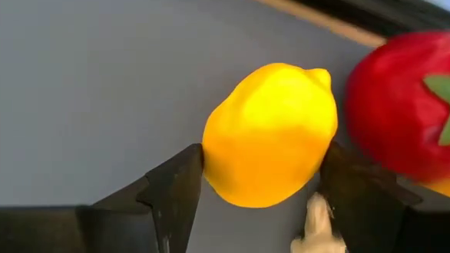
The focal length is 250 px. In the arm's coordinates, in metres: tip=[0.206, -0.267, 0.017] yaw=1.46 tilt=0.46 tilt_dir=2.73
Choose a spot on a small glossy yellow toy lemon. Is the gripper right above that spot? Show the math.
Small glossy yellow toy lemon: pixel (269, 133)
Spot straight below the gripper: (257, 156)
Error right in the image ≈ 0.000 m
Error up in the image ≈ 0.010 m
Image right, in the arm's axes = (cos(yaw), sin(yaw)) = (cos(1.46), sin(1.46)) = (0.111, 0.994)
Image up, in the arm's axes = (-sin(yaw), cos(yaw)) = (-0.994, 0.111)
Move = error right × image right + error up × image up = 0.000 × (0.111, 0.994) + 0.010 × (-0.994, 0.111) = (-0.010, 0.001) m
New position = tip + move = (0.206, -0.267) + (-0.010, 0.001) = (0.196, -0.266) m
Distance to move = √((-0.010)² + 0.001²) = 0.010 m
Lined up (within 0.02 m)? 0.010 < 0.02, so yes
